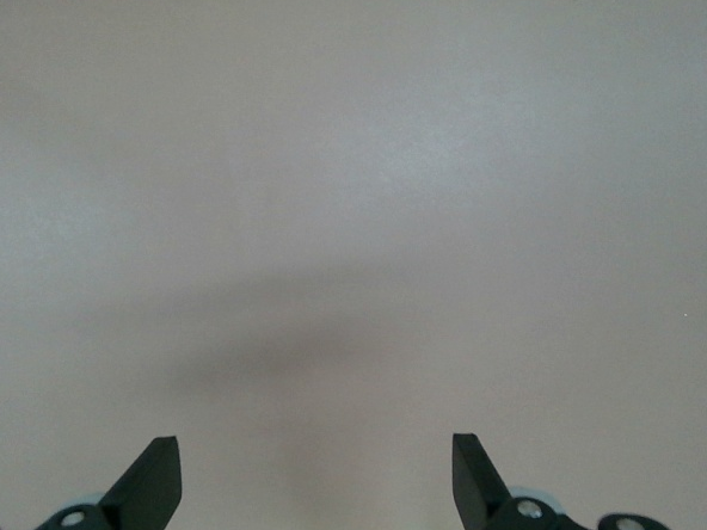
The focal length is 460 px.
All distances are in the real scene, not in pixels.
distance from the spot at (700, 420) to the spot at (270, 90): 29 in
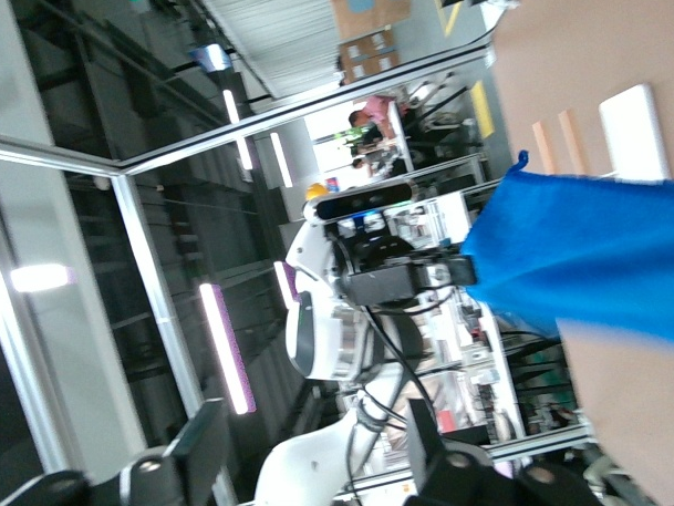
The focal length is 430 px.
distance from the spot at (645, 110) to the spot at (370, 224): 21 in
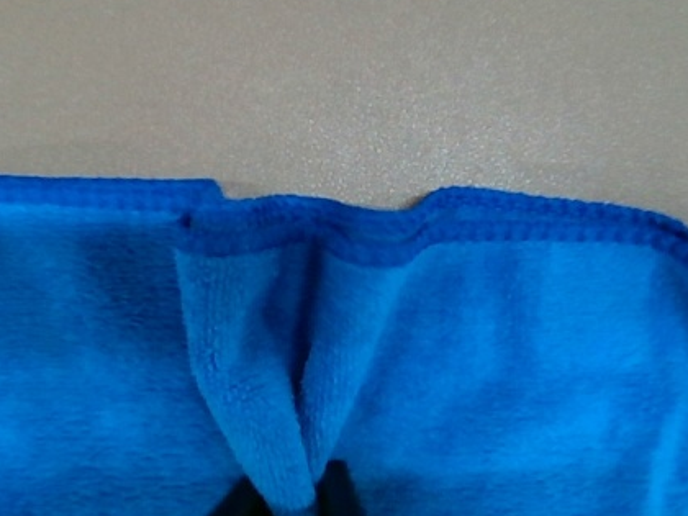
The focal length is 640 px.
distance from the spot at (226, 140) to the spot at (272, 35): 1 in
